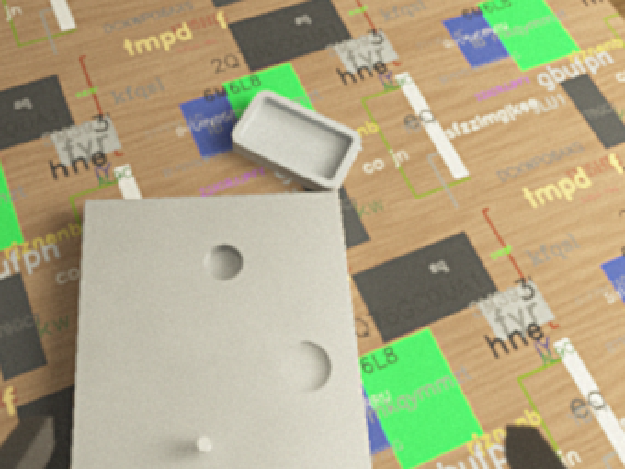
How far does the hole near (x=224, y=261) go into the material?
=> approximately 1 cm
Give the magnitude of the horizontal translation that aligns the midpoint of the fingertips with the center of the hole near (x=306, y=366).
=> approximately 7 cm
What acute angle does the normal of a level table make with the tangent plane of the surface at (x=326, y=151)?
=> approximately 90°
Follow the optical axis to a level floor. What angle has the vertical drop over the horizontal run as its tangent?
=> approximately 66°
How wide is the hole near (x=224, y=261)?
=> approximately 2 cm
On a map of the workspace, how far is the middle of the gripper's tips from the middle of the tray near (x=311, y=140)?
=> approximately 21 cm
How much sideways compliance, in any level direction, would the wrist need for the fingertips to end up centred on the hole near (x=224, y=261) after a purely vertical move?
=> approximately 12 cm
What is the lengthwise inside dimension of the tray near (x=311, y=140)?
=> approximately 7 cm
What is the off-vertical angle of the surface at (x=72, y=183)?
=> approximately 90°
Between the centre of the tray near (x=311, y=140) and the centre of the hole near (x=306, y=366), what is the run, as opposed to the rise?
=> approximately 14 cm
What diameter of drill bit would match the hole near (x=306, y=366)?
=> approximately 3 cm
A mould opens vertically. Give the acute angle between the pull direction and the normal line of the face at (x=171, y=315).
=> approximately 0°
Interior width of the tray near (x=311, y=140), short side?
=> approximately 4 cm
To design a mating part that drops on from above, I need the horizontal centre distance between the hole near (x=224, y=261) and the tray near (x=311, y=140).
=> approximately 10 cm
